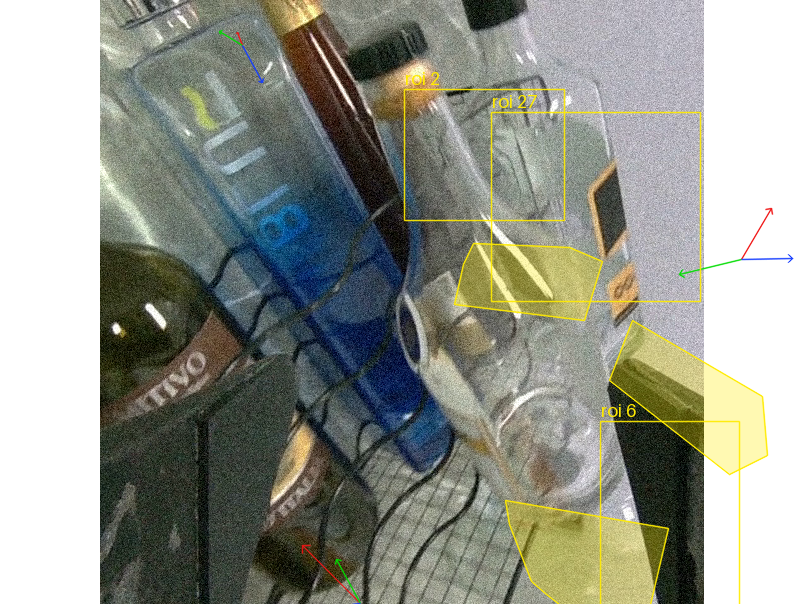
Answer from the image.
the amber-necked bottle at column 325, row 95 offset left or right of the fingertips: 8 centimetres left
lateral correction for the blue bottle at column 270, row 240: left
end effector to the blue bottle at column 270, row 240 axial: 13 centimetres
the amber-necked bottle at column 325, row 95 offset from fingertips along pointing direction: 20 centimetres
